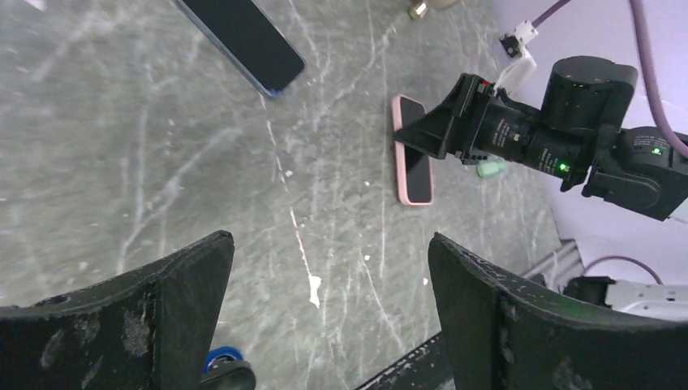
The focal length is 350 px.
Input: State whether the phone at (x=233, y=22) appears left or right of the gripper. Reply in plain English.
Output: Should be left.
Input: I need the approach-axis distance from the fingertips to the pink case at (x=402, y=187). Use centimetres. Reply in plain English.
Output: 23.1 cm more.
Input: Report the distance the phone at (x=233, y=22) lies ahead of the fingertips along the gripper's heading. Use centimetres. Reply in plain English.
Output: 30.5 cm.
Input: By how much, and which way, is the pink case off to the side of the gripper, in centimetres? Reply in plain English.
Output: Best guess: 8.5 cm to the right.
